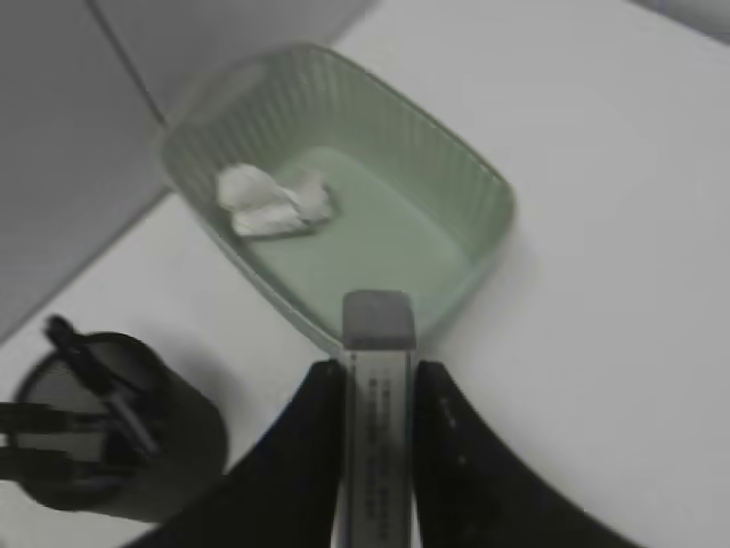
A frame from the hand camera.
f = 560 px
Is the spot at 376,378 at a shallower depth than the point at 613,483? True or false?
True.

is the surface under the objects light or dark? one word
Light

In terms of depth, which comes first from the camera: the point at 126,367 or the point at 444,483?
point at 444,483

Work out how far the basket at 479,218 is from the camera's viewpoint. Answer in m.
0.380

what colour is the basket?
The basket is pale green.

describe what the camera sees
Black gripper fingers hold an upright object with a dark grey top and lighter body, with a basket containing a crumpled white item and a dark cup of black items on a pale surface behind.

